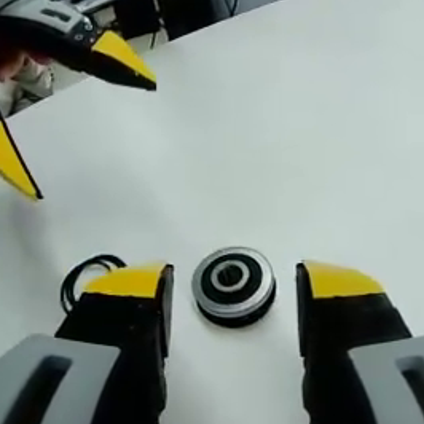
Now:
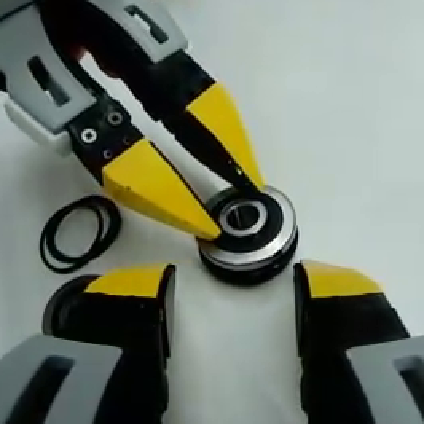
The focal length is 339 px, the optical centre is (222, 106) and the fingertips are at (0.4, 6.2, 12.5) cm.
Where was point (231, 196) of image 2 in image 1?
[221, 258]
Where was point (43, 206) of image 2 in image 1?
[60, 258]
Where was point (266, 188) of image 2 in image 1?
[250, 251]
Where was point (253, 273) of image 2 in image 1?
[241, 318]
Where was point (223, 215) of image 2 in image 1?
[214, 274]
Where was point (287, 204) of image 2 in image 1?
[266, 264]
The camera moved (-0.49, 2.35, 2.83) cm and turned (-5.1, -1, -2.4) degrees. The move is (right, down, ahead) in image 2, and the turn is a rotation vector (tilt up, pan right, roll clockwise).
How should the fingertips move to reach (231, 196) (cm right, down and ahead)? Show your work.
Match in image 1: (221, 258)
Lens distortion: too large to triangulate
Estimated depth ~ 13.9 cm
Right of the camera = (x - centre x) * depth / focal length = (231 - 222) * 13.9 / 339 = 0.4 cm
Down from the camera = (y - centre y) * depth / focal length = (196 - 106) * 13.9 / 339 = 3.7 cm
From the fingertips = (right, down, depth) - fingertips = (0.4, 3.7, 13.9) - (0.4, 6.2, 12.5) = (0.0, -2.5, 1.4) cm
Between the fingers? no
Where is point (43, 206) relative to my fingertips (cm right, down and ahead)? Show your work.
Match in image 1: (60, 258)
Lens distortion: too large to triangulate
Estimated depth ~ 18.2 cm
Right of the camera ~ -11.0 cm
Down from the camera ~ 6.2 cm
From the fingertips = (right, down, depth) - fingertips = (-11.0, 6.2, 18.2) - (0.4, 6.2, 12.5) = (-11.4, 0.0, 5.7) cm
Between the fingers? no
